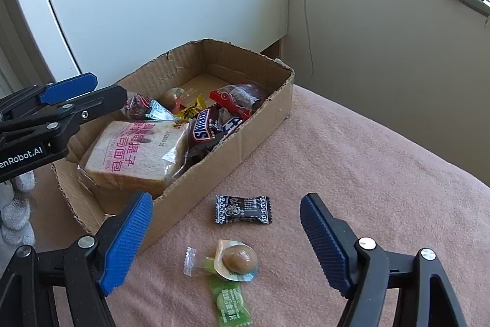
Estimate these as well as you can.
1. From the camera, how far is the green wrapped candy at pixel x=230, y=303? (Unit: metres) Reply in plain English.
The distance from the camera to the green wrapped candy at pixel x=230, y=303 is 0.150 m.
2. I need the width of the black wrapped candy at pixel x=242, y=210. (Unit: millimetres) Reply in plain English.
The estimated width of the black wrapped candy at pixel x=242, y=210 is 22 mm.
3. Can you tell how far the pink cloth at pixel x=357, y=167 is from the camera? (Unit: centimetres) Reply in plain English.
Looking through the camera, the pink cloth at pixel x=357, y=167 is about 22.6 cm away.
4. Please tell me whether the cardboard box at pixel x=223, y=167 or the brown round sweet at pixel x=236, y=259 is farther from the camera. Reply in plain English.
Measured from the camera, the farther of the cardboard box at pixel x=223, y=167 and the brown round sweet at pixel x=236, y=259 is the cardboard box.
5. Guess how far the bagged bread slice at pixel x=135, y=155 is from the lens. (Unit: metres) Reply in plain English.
The bagged bread slice at pixel x=135, y=155 sits 0.206 m from the camera.
